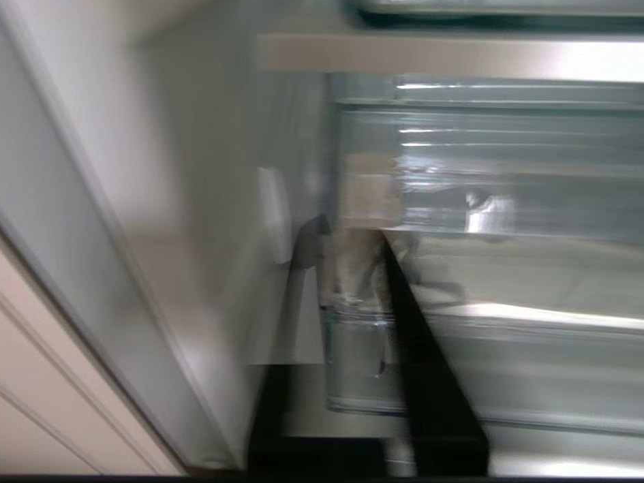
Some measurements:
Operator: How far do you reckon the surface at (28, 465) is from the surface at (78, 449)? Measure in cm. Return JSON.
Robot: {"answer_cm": 7.5}
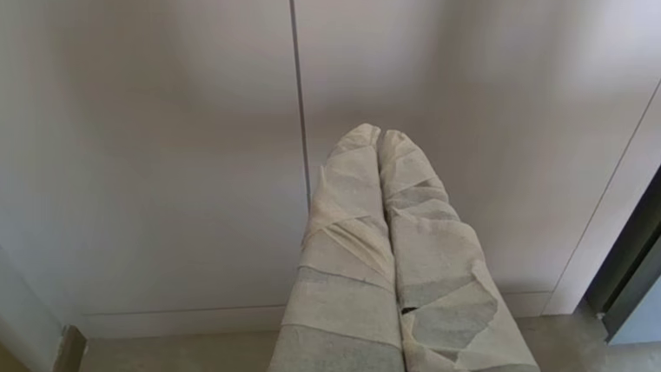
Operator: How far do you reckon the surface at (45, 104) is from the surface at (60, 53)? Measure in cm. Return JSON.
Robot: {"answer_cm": 8.2}
